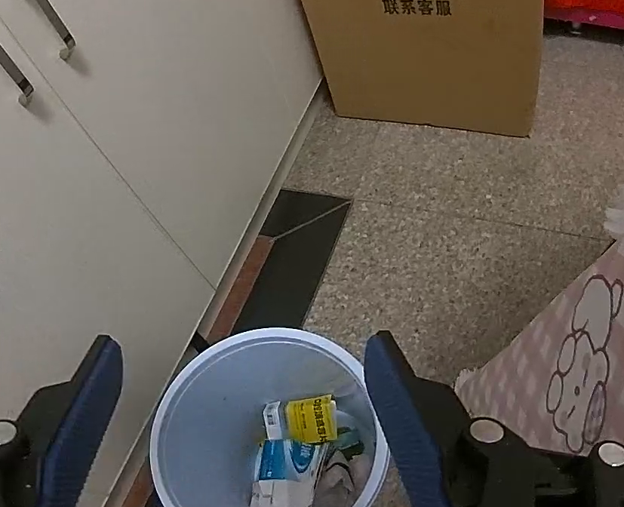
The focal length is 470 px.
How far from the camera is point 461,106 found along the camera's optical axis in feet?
2.847

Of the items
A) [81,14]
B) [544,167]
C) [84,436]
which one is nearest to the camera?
[84,436]

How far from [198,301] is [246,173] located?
0.229 m

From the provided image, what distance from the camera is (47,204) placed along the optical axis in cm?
42.5

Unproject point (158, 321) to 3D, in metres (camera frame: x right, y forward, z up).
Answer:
(-0.216, 0.634, -0.099)

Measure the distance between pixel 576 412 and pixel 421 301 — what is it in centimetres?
56.8

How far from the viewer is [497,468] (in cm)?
7.1

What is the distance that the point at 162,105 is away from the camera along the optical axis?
21.77 inches

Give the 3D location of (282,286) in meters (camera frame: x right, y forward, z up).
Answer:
(-0.052, 0.826, -0.058)

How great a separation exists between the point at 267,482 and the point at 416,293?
37.8 centimetres

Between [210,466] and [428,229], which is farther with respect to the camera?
[428,229]

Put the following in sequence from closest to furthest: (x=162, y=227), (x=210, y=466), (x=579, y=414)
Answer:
(x=579, y=414)
(x=210, y=466)
(x=162, y=227)

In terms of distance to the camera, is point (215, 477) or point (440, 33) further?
point (440, 33)

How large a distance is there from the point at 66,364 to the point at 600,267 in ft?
1.747

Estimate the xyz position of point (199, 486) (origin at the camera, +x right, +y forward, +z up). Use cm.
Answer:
(-12.3, 48.9, -27.7)

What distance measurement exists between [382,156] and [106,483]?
2.545 feet

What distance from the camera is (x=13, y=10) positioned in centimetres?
32.7

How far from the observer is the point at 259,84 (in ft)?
2.479

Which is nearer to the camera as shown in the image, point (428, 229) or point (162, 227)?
point (162, 227)

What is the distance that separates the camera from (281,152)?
868 millimetres

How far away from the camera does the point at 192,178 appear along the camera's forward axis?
64.5cm

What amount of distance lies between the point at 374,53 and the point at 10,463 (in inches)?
35.14

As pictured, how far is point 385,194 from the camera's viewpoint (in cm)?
87.6
